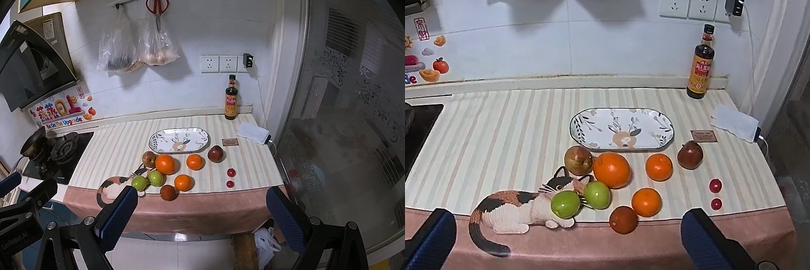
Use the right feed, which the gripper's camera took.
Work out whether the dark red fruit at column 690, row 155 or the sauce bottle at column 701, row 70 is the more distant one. the sauce bottle
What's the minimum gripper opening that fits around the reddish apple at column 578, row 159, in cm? about 6.5 cm
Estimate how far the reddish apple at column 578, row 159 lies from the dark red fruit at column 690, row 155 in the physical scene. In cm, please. about 26.4 cm
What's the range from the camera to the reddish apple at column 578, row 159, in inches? about 23.9 in
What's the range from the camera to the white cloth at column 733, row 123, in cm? about 71.3 cm
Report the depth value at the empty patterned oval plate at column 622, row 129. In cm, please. about 73.4 cm
